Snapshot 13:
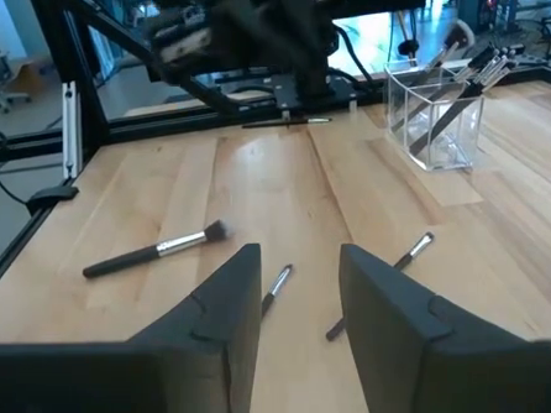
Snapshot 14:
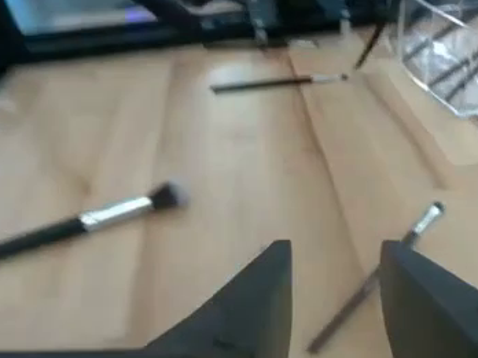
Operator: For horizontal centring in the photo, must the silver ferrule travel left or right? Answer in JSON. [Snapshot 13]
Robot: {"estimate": "right"}
